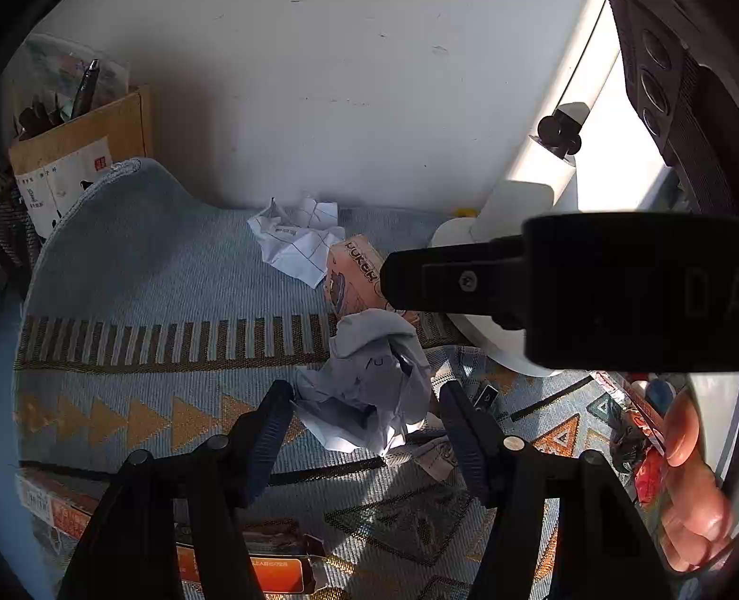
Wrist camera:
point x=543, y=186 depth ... 7 inches
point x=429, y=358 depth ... 6 inches
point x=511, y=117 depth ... 8 inches
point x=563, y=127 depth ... 5 inches
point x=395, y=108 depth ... 7 inches
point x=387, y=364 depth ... 4 inches
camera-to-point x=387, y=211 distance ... 10 inches
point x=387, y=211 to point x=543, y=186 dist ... 5 inches
